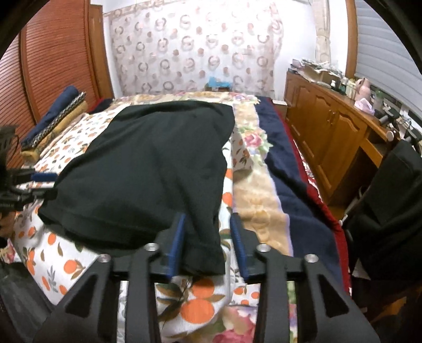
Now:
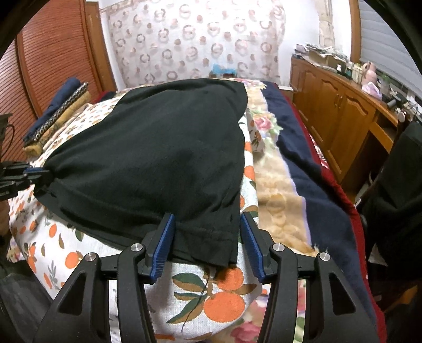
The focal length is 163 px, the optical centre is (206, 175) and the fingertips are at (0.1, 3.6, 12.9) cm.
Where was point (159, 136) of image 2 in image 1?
[150, 159]
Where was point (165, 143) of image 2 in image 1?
[156, 167]
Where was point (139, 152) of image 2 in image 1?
[131, 174]
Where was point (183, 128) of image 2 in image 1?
[172, 152]
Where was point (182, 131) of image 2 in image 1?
[170, 155]
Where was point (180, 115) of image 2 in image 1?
[169, 138]
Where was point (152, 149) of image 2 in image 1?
[143, 173]
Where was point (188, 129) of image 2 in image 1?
[176, 154]
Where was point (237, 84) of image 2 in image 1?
[225, 107]
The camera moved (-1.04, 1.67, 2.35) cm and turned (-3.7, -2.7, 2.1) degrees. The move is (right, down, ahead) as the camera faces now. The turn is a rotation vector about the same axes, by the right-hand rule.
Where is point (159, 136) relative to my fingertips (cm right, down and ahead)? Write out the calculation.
Match in image 1: (150, 159)
Lens distortion: too large to triangulate
Depth ≈ 16.2 cm
Right of the camera ≈ -4.9 cm
Down from the camera ≈ -4.1 cm
From the fingertips = (right, down, depth) - fingertips = (-4.9, -4.1, 16.2) - (0.1, 3.6, 12.9) = (-5.0, -7.7, 3.3) cm
Between the fingers? no
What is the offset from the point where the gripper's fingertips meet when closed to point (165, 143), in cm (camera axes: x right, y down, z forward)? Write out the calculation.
Match in image 1: (156, 167)
Lens distortion: too large to triangulate
Depth ≈ 14.6 cm
Right of the camera = (x - centre x) * depth / focal length = (165 - 206) * 14.6 / 163 = -3.7 cm
Down from the camera = (y - centre y) * depth / focal length = (143 - 175) * 14.6 / 163 = -2.9 cm
From the fingertips = (right, down, depth) - fingertips = (-3.7, -2.9, 14.6) - (0.1, 3.6, 12.9) = (-3.8, -6.5, 1.7) cm
Between the fingers? no
